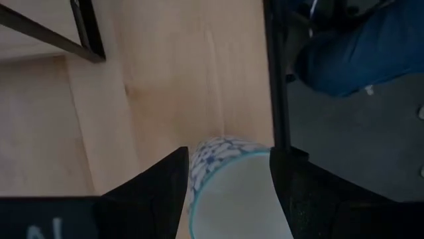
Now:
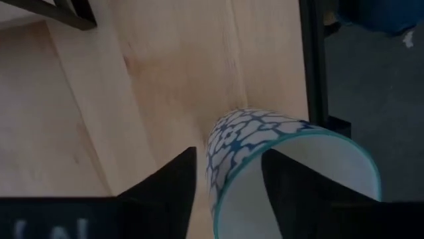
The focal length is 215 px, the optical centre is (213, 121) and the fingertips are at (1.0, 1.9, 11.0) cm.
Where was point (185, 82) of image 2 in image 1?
[173, 109]
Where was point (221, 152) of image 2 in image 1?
[199, 165]
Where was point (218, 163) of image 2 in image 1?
[196, 173]
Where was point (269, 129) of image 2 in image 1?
[235, 149]
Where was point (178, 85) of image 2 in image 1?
[167, 111]
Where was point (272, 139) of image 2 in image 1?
[236, 155]
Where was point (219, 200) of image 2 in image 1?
[195, 201]
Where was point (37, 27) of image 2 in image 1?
[57, 59]
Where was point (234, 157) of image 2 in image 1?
[208, 169]
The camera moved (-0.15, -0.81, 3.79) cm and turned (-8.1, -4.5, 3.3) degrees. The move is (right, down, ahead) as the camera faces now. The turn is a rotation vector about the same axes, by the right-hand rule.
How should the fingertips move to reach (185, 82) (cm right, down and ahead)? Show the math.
Match in image 1: (173, 109)
Lens distortion: small
Without the rotation = (173, 109) rotated by (8.1, 4.5, -3.3) degrees = (188, 80)
Disparity in x = 188 - 185 = 3 px, too small to triangulate
Depth by eye ≈ 18.3 cm
Right of the camera = (x - centre x) * depth / focal length = (185 - 213) * 18.3 / 215 = -2.4 cm
Down from the camera = (y - centre y) * depth / focal length = (82 - 121) * 18.3 / 215 = -3.3 cm
From the fingertips = (right, down, depth) - fingertips = (-2.4, -3.3, 18.3) - (1.0, 1.9, 11.0) = (-3.4, -5.2, 7.3) cm
Between the fingers? no
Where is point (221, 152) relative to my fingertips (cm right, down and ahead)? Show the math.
Match in image 1: (199, 165)
Lens distortion: small
Without the rotation = (199, 165) rotated by (8.1, 4.5, -3.3) degrees = (218, 134)
Disparity in y = 134 - 152 = -18 px
Pixels from centre = 134 - 121 = 13 px
Depth = (focal length * move down - pixels from centre * move ahead) / disparity = (215 * (-0.81) - 13 * 3.79) / (-18) = (-174.15 - 49.27) / (-18) = -223.42 / (-18) = 12.4 cm
Right of the camera = (x - centre x) * depth / focal length = (221 - 213) * 12.4 / 215 = 0.5 cm
Down from the camera = (y - centre y) * depth / focal length = (152 - 121) * 12.4 / 215 = 1.8 cm
From the fingertips = (right, down, depth) - fingertips = (0.5, 1.8, 12.4) - (1.0, 1.9, 11.0) = (-0.5, -0.1, 1.4) cm
Between the fingers? maybe
